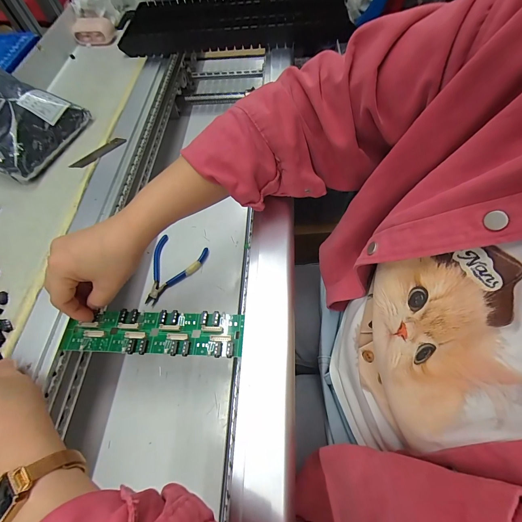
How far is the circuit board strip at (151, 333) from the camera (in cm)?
28.1
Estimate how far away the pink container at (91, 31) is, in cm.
52.7
